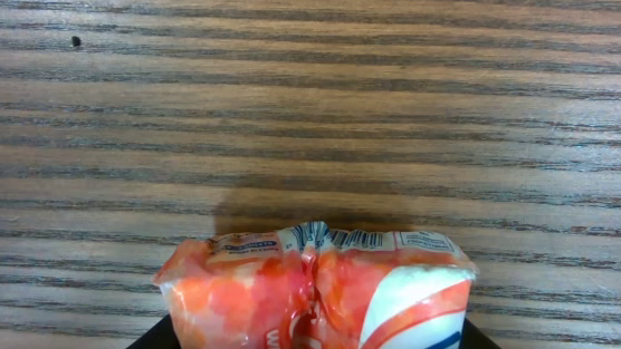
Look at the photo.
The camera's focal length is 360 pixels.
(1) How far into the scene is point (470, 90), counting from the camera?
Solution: Roughly 9.0 cm.
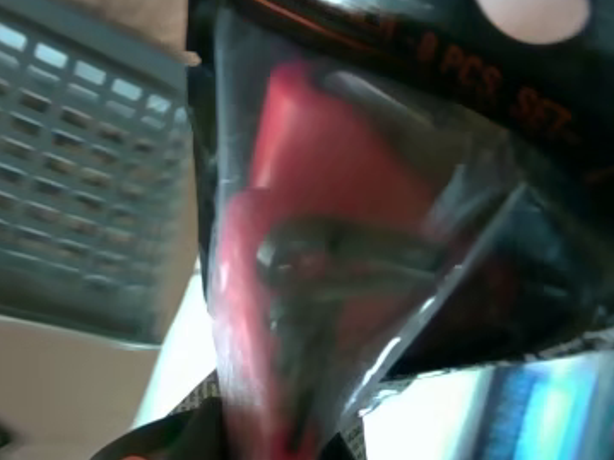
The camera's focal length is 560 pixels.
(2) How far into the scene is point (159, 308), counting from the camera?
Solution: Roughly 52.6 cm.
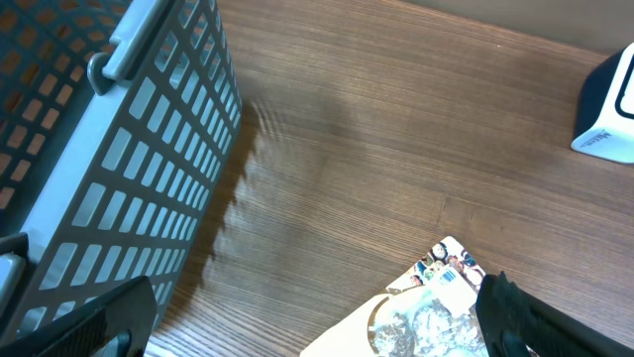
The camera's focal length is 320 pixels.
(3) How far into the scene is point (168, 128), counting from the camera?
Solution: Roughly 24.5 cm.
